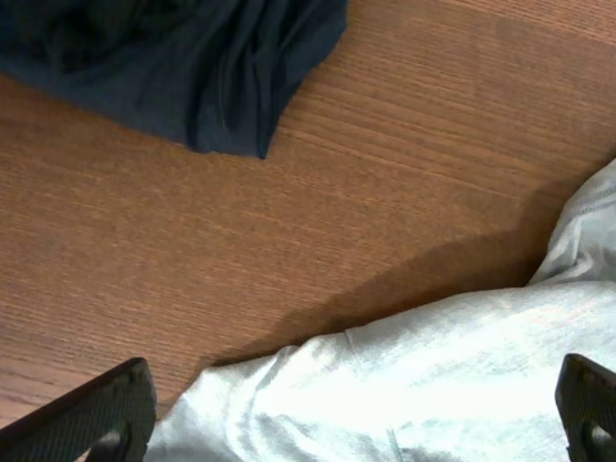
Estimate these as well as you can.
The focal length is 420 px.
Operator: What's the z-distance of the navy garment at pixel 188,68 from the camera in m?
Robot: 0.195 m
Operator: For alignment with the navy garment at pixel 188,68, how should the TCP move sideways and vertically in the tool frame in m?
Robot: Left 0.080 m and up 0.055 m
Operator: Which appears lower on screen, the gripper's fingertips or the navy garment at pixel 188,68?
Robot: The gripper's fingertips
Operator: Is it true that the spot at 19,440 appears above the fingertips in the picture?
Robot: No
